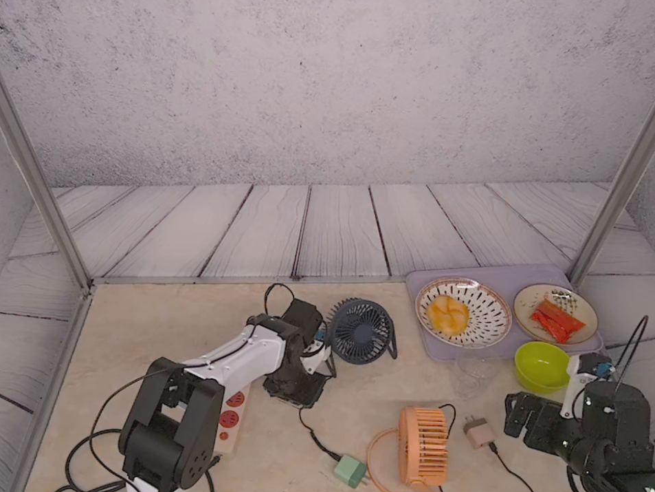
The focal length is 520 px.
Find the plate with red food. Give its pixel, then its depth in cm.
(549, 313), 113.1 cm
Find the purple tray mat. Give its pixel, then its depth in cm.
(513, 281), 122.0 cm
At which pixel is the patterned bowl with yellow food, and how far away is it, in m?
(463, 312), 1.122 m
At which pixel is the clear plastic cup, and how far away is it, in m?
(474, 370), 1.038 m
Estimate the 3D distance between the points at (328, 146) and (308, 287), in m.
0.34
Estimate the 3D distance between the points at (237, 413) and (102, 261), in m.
0.54
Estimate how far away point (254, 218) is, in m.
1.14
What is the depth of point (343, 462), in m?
0.92
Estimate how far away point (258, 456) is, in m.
0.95
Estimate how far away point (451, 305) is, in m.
1.13
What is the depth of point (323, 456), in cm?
93.7
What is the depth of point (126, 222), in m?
1.15
